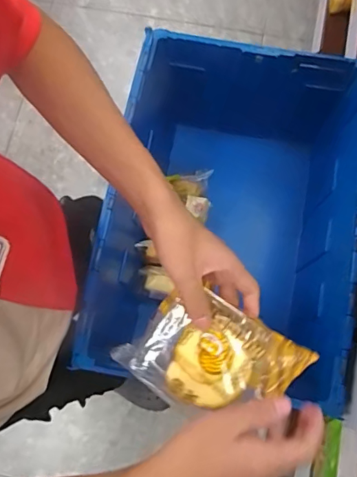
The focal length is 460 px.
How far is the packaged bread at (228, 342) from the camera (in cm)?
44.6
